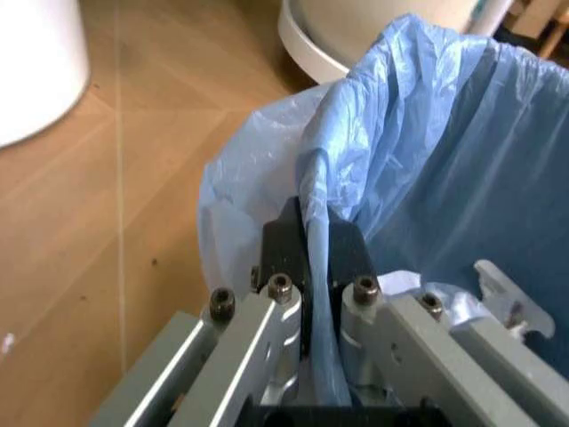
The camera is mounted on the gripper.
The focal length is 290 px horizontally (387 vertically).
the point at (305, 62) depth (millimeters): 621
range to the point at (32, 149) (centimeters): 43.9
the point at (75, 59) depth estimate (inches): 18.8
